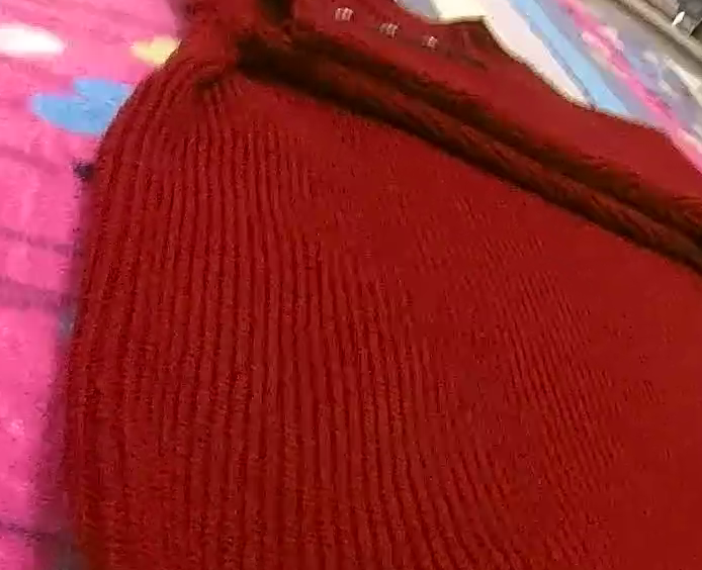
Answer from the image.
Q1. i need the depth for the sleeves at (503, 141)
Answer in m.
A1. 0.417 metres

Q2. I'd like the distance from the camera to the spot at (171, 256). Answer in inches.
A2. 9.1 inches

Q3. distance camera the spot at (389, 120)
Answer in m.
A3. 0.389 metres

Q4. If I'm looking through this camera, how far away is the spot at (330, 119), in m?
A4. 0.365 metres

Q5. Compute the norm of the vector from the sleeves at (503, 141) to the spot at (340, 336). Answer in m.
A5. 0.219 metres

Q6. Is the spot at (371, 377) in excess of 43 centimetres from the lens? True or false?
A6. false

